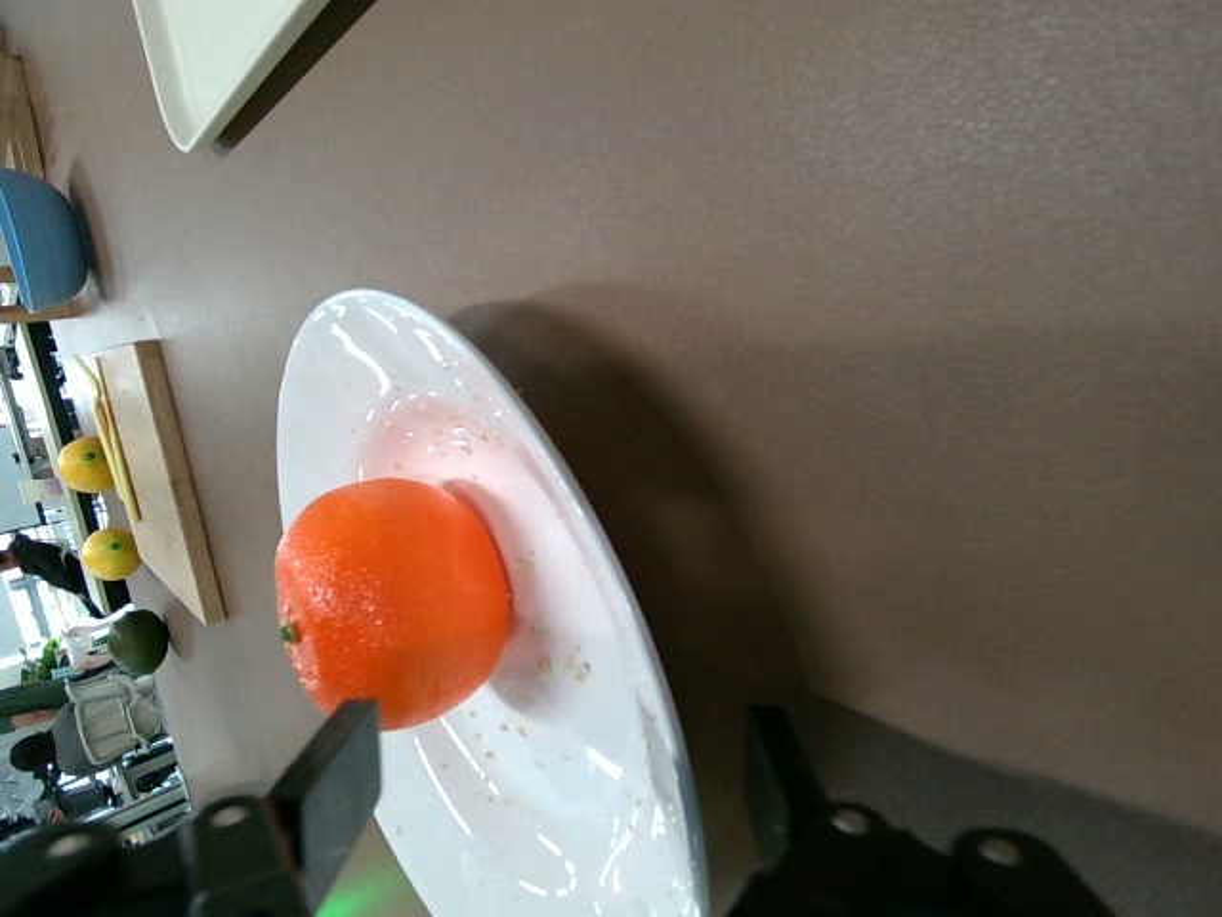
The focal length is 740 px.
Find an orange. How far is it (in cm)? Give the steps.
Position in the image: (392, 583)
Opposite edges: (373, 480), (414, 723)
Apparent span = √((414 − 373)² + (723 − 480)²) = 246 px
Physical span ≈ 7.0 cm
Depth = focal length × physical span / apparent span = 740 × 7.0 / 246 = 21.1 cm
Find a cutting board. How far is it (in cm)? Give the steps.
Position in the image: (172, 539)
Opposite edges: (124, 347), (187, 609)
Apparent span = √((187 − 124)² + (609 − 347)²) = 269 px
Physical span ≈ 23.3 cm
Depth = focal length × physical span / apparent span = 740 × 23.3 / 269 = 64.1 cm
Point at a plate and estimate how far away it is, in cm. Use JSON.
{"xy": [541, 801], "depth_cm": 24.5}
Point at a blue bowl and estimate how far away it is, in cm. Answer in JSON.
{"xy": [41, 220], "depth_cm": 67.8}
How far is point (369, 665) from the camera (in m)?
0.194
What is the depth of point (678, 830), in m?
0.133
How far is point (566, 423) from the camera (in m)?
0.200
